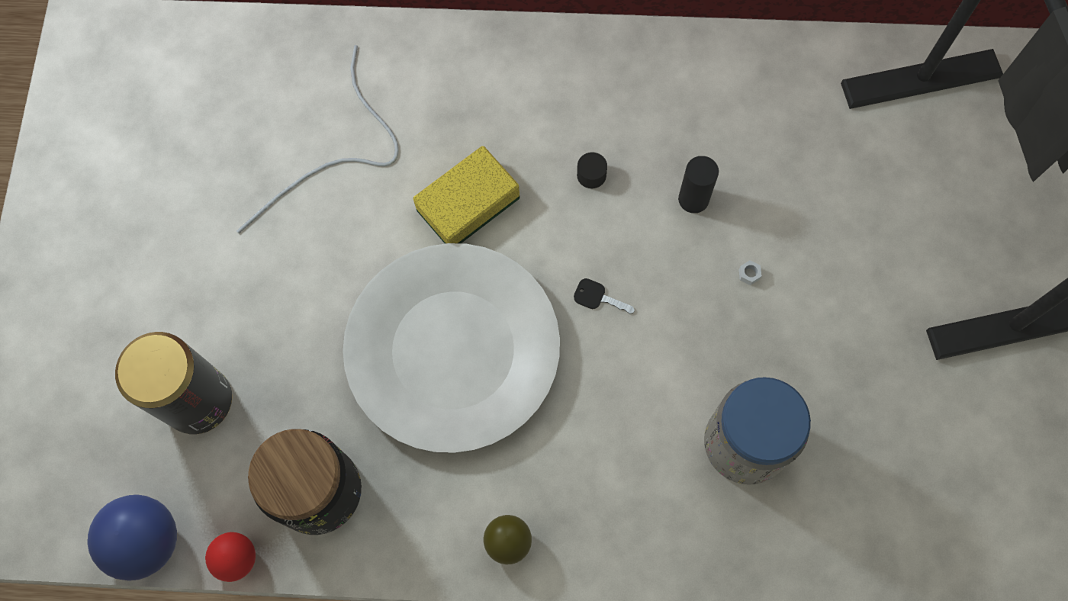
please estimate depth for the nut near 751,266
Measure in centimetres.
Estimated at 104.3 centimetres.
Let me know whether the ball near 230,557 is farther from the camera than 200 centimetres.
nope
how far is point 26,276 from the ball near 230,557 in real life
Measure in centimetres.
The distance is about 36.4 centimetres.
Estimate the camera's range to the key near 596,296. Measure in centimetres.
Depth: 104.0 centimetres.
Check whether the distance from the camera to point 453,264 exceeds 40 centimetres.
yep
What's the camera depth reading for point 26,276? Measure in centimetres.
Depth: 106.2 centimetres.
